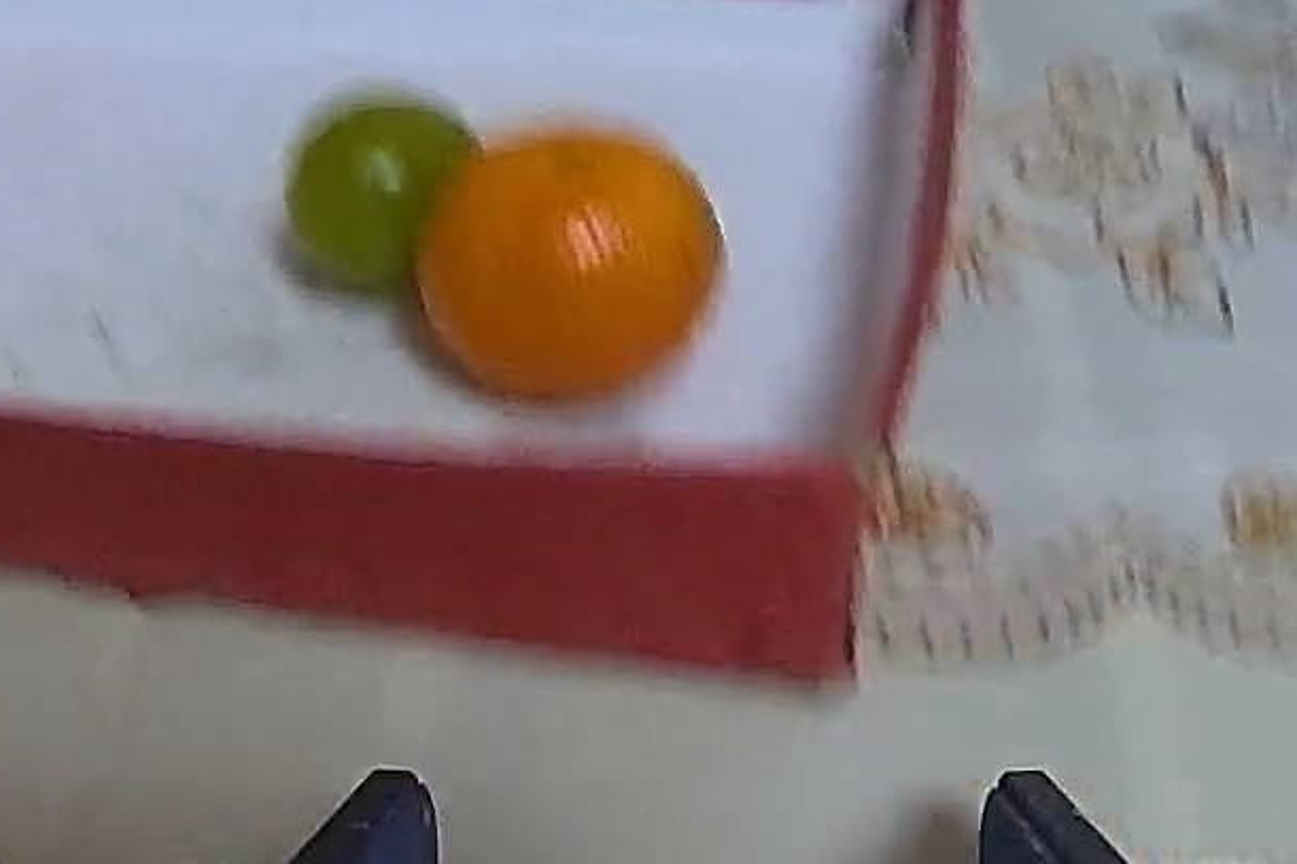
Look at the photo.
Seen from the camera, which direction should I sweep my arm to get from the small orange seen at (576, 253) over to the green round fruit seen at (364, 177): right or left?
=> left
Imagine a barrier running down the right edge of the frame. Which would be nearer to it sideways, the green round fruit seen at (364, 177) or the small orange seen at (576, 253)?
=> the small orange
